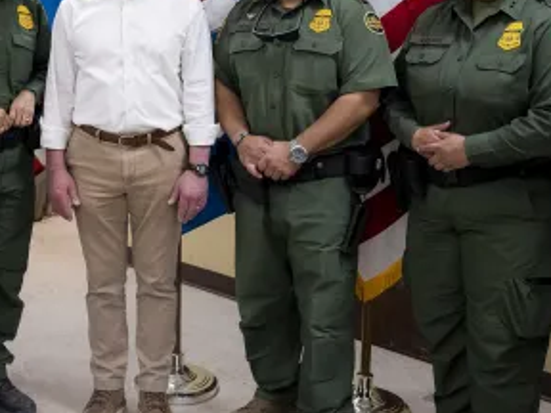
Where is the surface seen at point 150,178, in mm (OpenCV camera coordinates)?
(-373, -82, 2937)

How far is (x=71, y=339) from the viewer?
4002 millimetres

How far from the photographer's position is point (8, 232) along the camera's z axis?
120 inches

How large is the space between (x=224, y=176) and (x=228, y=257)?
163 centimetres

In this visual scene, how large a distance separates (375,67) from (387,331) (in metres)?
1.57

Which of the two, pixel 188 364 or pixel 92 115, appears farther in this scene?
pixel 188 364

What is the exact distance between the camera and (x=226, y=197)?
3104 mm

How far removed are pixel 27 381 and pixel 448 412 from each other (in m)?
1.48

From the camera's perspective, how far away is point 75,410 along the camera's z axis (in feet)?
10.9

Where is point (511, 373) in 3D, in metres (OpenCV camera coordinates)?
(0.62, 0.44, 2.78)

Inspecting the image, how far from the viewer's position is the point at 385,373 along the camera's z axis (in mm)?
3809

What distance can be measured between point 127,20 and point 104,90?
218 millimetres

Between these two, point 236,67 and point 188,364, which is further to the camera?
point 188,364

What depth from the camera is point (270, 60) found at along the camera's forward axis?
286cm

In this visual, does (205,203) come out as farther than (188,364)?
No

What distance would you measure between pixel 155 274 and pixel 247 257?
0.30 m

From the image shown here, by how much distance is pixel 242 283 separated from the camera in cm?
305

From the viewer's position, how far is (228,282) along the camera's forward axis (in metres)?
4.66

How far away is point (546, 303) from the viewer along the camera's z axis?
8.93 feet

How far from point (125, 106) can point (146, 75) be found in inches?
4.3

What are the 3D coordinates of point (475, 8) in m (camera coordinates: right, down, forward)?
(0.53, -0.53, 2.72)
